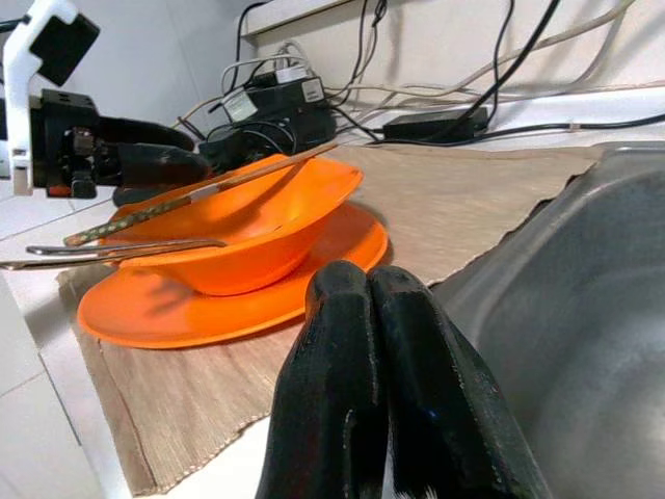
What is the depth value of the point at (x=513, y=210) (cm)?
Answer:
31.6 cm.
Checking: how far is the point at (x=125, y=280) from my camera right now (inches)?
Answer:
13.0 in.
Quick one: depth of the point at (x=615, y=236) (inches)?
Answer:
13.5 in.
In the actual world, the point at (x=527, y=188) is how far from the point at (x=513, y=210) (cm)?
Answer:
3.9 cm.
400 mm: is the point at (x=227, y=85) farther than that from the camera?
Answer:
Yes.
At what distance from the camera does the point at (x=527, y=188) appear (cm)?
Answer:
34.1 cm.
